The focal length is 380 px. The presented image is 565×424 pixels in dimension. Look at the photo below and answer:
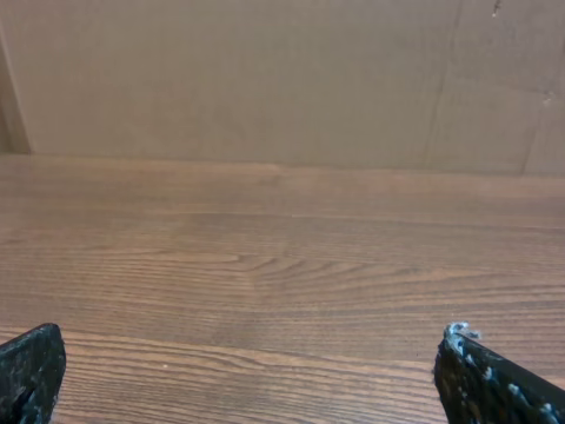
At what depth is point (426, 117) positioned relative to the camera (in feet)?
1.907

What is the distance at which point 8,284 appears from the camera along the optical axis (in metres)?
0.356

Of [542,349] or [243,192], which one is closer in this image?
[542,349]

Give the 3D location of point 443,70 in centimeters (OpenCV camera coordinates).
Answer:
(22.3, -19.8, 54.9)

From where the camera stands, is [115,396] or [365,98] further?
[365,98]

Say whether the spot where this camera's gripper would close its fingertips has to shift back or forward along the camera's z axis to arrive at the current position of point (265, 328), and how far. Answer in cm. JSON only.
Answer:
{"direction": "forward", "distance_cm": 22.7}

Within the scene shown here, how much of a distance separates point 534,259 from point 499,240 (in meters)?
0.040

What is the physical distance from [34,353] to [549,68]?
25.99 inches

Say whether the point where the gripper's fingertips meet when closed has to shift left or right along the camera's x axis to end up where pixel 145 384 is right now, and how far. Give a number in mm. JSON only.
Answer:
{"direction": "left", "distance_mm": 92}

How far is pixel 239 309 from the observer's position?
34.0 cm

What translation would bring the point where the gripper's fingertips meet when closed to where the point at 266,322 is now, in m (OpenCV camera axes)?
(-0.006, 0.060, 0.233)

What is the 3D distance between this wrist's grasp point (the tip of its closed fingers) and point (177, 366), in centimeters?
22.0

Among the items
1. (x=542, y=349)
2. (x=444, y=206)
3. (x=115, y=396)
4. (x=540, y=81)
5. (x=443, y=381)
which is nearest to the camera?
(x=443, y=381)

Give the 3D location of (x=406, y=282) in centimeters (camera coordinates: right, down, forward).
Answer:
(11.9, 6.8, 37.9)

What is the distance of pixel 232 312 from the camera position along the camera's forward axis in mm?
336

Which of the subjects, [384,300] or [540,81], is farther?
[540,81]

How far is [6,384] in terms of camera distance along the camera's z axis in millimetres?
70

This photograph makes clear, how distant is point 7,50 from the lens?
0.568 metres

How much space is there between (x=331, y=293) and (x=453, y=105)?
1.218 feet

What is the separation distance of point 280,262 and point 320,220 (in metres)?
0.097

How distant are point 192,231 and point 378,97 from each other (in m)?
0.336

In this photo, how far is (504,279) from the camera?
1.269 ft

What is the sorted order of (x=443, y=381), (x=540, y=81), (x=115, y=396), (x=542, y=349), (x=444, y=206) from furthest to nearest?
(x=540, y=81), (x=444, y=206), (x=542, y=349), (x=115, y=396), (x=443, y=381)

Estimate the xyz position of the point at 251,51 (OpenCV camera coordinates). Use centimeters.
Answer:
(-4.6, -23.3, 55.1)

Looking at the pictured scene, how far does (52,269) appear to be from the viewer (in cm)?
37.9

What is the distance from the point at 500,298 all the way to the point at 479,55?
0.347 metres

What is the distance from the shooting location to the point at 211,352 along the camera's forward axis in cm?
29.8
